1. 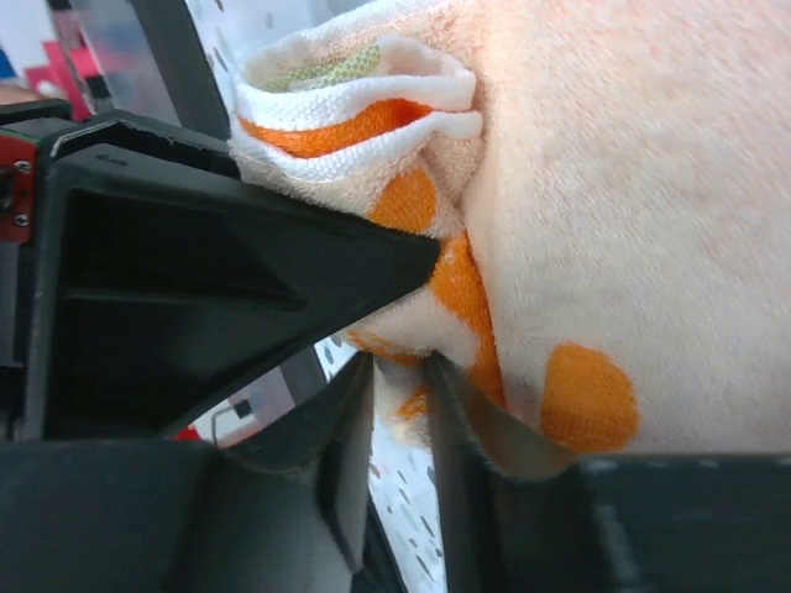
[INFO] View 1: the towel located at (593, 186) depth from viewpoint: 0.09 m
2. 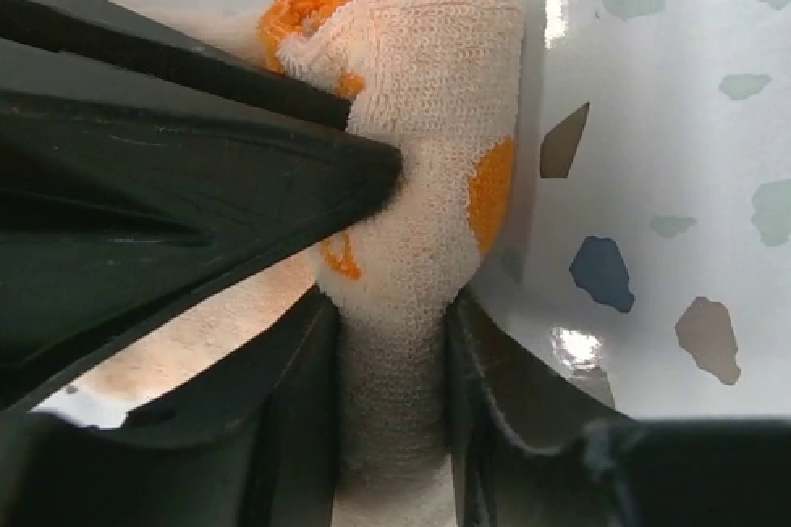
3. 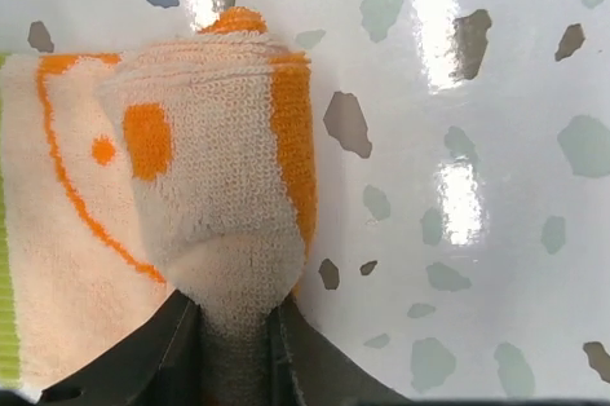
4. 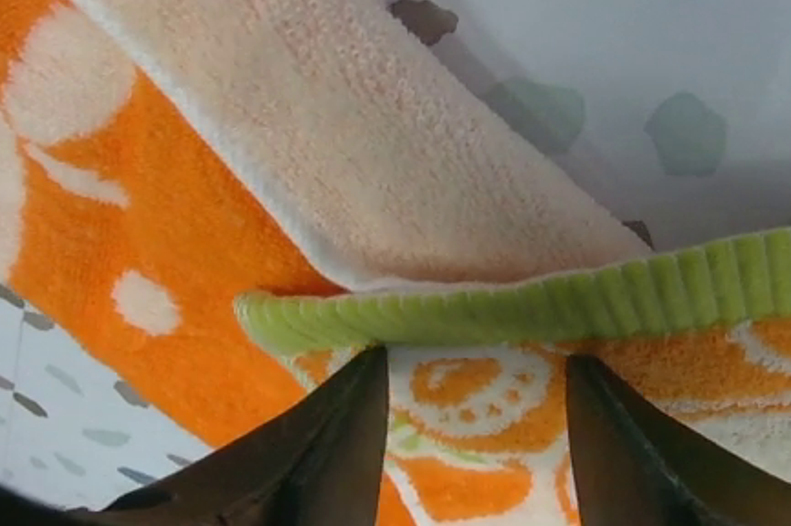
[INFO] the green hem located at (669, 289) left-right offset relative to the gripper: Right by 0.03 m
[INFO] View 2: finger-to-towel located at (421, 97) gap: 0.05 m
